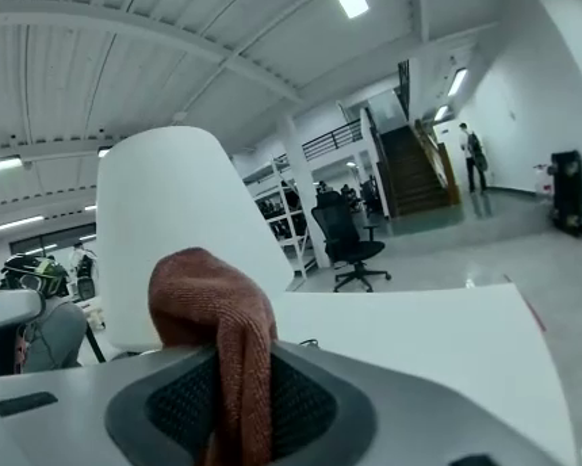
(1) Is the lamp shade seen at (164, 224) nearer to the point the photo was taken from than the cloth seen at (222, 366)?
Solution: no
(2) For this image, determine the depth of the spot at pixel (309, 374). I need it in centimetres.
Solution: 7.4 centimetres
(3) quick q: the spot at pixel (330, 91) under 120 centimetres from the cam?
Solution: no
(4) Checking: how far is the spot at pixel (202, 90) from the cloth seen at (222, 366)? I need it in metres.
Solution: 2.941 metres
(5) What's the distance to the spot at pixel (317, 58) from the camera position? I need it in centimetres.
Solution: 235.3 centimetres
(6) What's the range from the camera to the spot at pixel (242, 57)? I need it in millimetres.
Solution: 1896 millimetres
